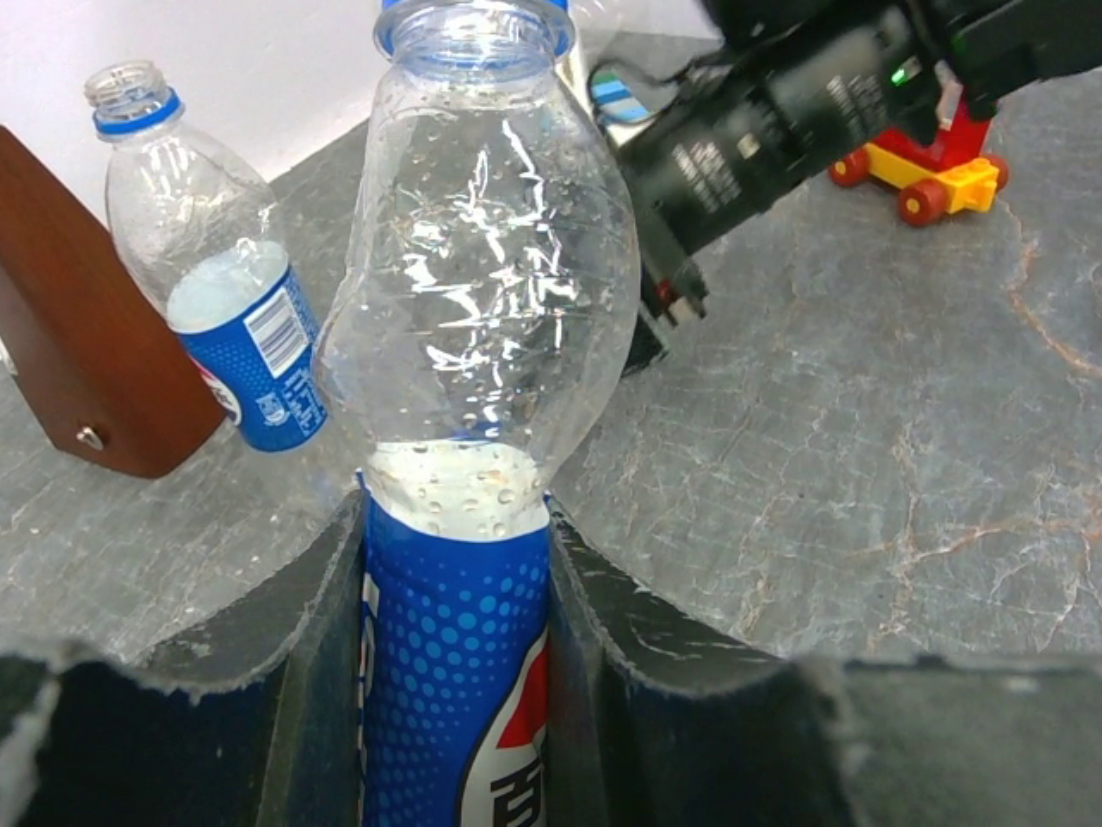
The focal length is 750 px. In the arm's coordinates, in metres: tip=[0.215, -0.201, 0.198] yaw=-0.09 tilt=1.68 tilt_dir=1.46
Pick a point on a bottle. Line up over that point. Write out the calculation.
Bottle: at (476, 336)
Where the gripper would land: (567, 820)
Offset right in the picture ≈ 0.016 m (measured in the arm's xy plane; from this camera angle, the point appears left of the landing spot)
Offset up in the picture ≈ -0.021 m (measured in the arm's xy plane; from this camera angle, the point appears above the landing spot)
Picture right, in the arm's axes = (cos(yaw), sin(yaw)) = (cos(-0.09), sin(-0.09)) = (0.996, -0.090)
Picture up, in the arm's axes = (-sin(yaw), cos(yaw)) = (0.090, 0.996)
Move = offset right × picture right + offset up × picture up = 0.016 × (0.996, -0.090) + (-0.021) × (0.090, 0.996) = (0.014, -0.022) m
Goal = tip + move = (0.215, -0.201) + (0.014, -0.022) = (0.229, -0.223) m
Distance to move = √(0.014² + (-0.022)²) = 0.026 m
Lined up to begin with (within 0.02 m)? 0.026 ≥ 0.02, so no
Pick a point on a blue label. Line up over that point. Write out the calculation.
Blue label: at (252, 354)
Where the gripper would land: (567, 820)
Offset right in the picture ≈ -0.102 m
Offset up in the picture ≈ 0.149 m
Picture right, in the arm's axes = (cos(yaw), sin(yaw)) = (cos(-0.09), sin(-0.09)) = (0.996, -0.090)
Picture up, in the arm's axes = (-sin(yaw), cos(yaw)) = (0.090, 0.996)
Move = offset right × picture right + offset up × picture up = -0.102 × (0.996, -0.090) + 0.149 × (0.090, 0.996) = (-0.088, 0.158) m
Goal = tip + move = (0.215, -0.201) + (-0.088, 0.158) = (0.127, -0.043) m
Distance to move = √((-0.088)² + 0.158²) = 0.181 m
Lined up to begin with (within 0.02 m)? 0.181 ≥ 0.02, so no
